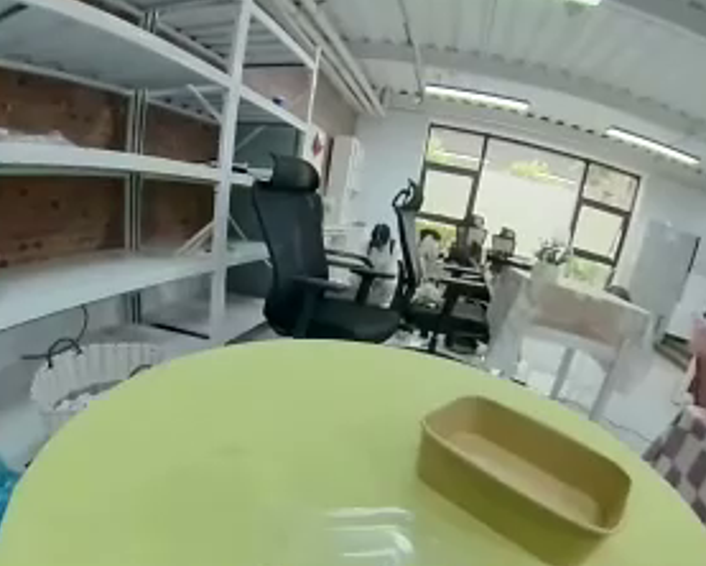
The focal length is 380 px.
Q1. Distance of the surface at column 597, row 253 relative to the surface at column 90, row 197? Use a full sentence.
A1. As the crow flies, the surface at column 90, row 197 to the surface at column 597, row 253 is 6.25m.

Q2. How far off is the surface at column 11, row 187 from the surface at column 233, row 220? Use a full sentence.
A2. Measured in 3D, the distance from the surface at column 233, row 220 to the surface at column 11, row 187 is 1.75m.

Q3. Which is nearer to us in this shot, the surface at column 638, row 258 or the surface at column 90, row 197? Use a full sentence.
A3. For the surface at column 638, row 258 versus the surface at column 90, row 197, closer to the camera is the surface at column 90, row 197.

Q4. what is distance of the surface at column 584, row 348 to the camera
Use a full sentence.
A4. The estimated depth of the surface at column 584, row 348 from the camera is 1.65m.

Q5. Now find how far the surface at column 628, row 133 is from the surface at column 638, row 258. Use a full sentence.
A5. The surface at column 638, row 258 and the surface at column 628, row 133 are 2.01m apart.

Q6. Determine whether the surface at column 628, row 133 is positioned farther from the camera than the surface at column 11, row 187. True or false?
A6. true

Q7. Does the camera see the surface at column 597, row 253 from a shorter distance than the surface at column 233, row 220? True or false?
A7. false

